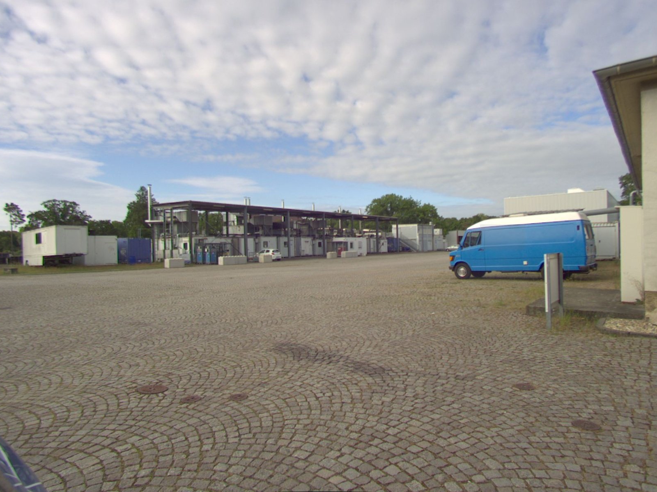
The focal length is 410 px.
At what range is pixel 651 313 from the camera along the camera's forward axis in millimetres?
6838

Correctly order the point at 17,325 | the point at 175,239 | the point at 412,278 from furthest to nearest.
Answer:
1. the point at 175,239
2. the point at 412,278
3. the point at 17,325

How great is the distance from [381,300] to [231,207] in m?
40.7

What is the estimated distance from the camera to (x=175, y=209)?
47.1 m

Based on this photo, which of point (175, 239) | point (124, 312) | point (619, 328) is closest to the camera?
point (619, 328)

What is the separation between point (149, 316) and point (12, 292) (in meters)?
13.9

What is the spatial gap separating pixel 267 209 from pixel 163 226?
43.0 ft

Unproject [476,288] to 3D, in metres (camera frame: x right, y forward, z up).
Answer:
(4.95, 13.69, -1.35)

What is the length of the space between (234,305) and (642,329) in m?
9.56

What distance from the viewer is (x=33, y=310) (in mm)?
13660

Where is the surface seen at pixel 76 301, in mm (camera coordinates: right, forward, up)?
(-9690, 15666, -2053)

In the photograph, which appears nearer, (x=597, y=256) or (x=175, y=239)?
(x=597, y=256)

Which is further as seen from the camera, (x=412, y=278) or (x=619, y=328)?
(x=412, y=278)

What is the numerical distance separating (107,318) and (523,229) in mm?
14133

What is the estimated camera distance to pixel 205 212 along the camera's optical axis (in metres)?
56.3

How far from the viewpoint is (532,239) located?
1521 centimetres

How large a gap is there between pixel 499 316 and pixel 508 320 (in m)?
0.55

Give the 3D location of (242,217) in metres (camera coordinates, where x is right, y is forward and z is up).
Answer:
(-11.80, 56.05, 3.86)

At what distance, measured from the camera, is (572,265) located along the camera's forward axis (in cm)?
1434

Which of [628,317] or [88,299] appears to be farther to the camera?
[88,299]

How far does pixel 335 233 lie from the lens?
7972cm

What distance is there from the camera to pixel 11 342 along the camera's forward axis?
7.61 m

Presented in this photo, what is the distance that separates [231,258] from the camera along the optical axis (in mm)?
51949
